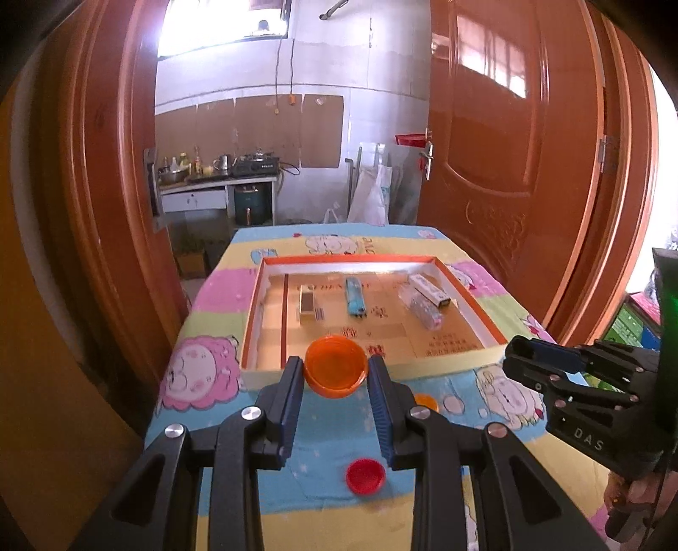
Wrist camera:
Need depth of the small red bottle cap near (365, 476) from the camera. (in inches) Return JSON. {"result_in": 6.5}
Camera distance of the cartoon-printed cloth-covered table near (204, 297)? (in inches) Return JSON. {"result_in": 13.9}
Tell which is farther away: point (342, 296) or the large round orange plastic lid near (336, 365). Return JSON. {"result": "point (342, 296)"}
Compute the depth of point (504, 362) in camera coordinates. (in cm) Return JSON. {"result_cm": 16.2}
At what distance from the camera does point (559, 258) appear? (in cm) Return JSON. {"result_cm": 47.7}
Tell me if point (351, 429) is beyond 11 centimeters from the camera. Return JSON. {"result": true}
